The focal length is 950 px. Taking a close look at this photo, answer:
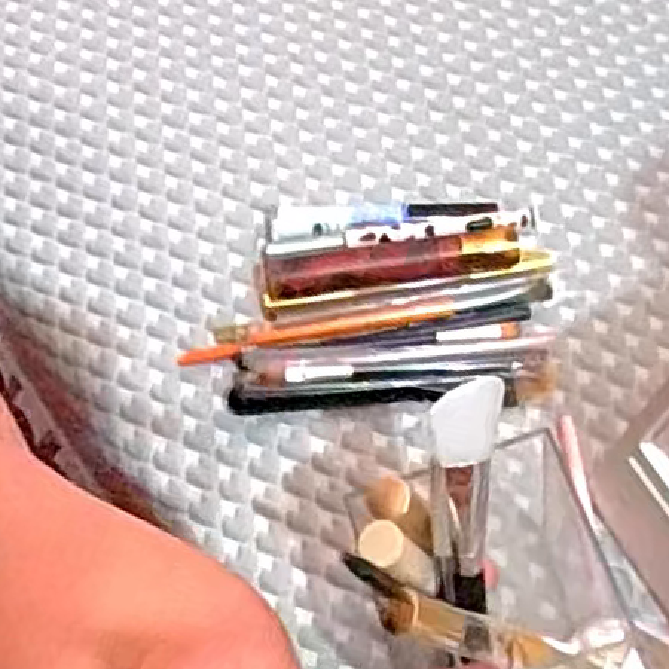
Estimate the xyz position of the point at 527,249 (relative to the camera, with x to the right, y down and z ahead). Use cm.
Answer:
(9.3, -4.1, 45.5)

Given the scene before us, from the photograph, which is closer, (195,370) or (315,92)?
(195,370)

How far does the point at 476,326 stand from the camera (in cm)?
43.2

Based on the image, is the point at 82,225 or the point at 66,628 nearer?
the point at 66,628

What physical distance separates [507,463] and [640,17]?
0.976 feet

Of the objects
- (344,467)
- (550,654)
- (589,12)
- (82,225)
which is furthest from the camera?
(589,12)

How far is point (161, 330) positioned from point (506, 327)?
0.16 meters

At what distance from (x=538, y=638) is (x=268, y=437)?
0.14 metres

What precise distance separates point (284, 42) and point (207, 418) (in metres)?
0.23

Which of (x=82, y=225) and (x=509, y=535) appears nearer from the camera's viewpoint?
(x=509, y=535)

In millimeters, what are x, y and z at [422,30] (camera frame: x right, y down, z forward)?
(51, -173, 536)

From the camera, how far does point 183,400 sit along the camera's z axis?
0.44 m

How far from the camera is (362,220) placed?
461 millimetres

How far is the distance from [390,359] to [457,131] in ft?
0.49

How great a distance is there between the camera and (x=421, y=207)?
18.43 inches

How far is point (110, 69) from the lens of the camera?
52.0 centimetres

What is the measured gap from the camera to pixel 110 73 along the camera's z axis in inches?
20.40

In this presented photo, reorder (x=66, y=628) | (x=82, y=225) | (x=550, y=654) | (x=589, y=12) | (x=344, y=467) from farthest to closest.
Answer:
(x=589, y=12), (x=82, y=225), (x=344, y=467), (x=550, y=654), (x=66, y=628)

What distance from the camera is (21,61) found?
1.721ft

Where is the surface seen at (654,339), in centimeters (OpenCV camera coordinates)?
(15.4, 0.3, 44.9)

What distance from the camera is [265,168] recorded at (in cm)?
48.8

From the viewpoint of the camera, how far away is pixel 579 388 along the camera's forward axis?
43.6 centimetres

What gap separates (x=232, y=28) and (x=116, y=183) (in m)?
0.12
